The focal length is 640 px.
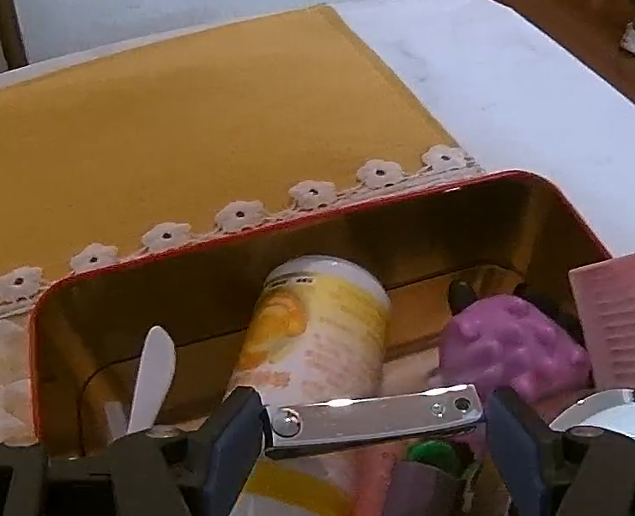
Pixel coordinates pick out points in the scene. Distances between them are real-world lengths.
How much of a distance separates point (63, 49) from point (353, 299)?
103.8cm

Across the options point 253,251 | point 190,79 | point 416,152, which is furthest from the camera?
point 190,79

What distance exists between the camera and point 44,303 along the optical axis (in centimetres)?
18.4

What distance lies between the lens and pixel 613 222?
29.3cm

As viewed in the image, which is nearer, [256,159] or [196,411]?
[196,411]

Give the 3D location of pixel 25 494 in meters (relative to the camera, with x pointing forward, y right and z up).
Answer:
(0.080, -0.042, -0.033)

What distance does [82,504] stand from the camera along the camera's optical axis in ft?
0.302

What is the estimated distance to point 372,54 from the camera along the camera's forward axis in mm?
378

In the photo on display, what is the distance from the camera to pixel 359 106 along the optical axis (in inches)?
13.64

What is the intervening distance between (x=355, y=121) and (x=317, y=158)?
0.117 ft

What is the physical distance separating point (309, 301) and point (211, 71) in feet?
0.727

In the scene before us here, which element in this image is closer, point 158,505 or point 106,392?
point 158,505

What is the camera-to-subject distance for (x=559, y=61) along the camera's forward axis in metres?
0.388

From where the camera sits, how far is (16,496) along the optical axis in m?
0.079

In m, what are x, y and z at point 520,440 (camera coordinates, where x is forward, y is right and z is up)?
(0.109, 0.036, -0.033)

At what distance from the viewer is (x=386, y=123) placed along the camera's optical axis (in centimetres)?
33.8

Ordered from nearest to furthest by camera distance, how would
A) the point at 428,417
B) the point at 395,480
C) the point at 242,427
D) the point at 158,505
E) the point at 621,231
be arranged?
the point at 158,505 → the point at 242,427 → the point at 428,417 → the point at 395,480 → the point at 621,231

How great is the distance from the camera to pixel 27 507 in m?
0.076

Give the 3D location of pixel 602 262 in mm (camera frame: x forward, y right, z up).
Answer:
(183, 87, -2)

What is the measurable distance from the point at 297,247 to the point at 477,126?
17.3 centimetres

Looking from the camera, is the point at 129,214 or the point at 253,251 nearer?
the point at 253,251

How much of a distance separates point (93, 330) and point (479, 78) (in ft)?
0.898

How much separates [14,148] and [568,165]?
0.303 meters
